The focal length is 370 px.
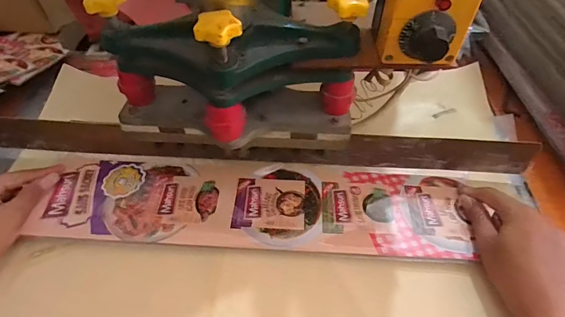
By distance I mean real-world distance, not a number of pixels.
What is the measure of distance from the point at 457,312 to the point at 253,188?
0.266m

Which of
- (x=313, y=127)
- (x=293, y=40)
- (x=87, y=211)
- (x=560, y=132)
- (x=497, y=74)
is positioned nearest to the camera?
(x=293, y=40)

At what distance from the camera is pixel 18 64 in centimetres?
60.1

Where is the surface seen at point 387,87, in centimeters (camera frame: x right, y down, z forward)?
(12.3, -8.3, 43.0)

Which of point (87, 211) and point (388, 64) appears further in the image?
point (87, 211)

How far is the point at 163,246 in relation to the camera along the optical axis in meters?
0.416

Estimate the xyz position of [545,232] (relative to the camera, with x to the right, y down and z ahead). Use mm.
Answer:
(263, 74, 366)

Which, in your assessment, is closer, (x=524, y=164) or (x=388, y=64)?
(x=388, y=64)

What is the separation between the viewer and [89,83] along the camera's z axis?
63.2cm

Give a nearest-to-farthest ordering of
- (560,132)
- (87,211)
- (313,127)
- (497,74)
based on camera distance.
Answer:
1. (313,127)
2. (87,211)
3. (560,132)
4. (497,74)

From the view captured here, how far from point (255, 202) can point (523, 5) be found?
51.0 cm

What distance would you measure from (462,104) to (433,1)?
302 mm

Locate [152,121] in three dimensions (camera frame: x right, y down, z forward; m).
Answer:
(-0.148, -0.042, 0.417)

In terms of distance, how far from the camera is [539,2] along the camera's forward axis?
53.4 centimetres

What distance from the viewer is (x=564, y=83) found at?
50.1 centimetres

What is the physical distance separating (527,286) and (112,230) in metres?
0.448

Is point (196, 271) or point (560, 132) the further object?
point (560, 132)

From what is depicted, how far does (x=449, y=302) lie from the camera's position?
383 mm

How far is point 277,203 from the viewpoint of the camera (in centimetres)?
45.8

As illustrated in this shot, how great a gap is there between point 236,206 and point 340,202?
0.428ft

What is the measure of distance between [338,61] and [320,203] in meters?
0.182

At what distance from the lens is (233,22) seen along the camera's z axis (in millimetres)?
293

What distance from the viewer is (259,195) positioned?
1.528ft
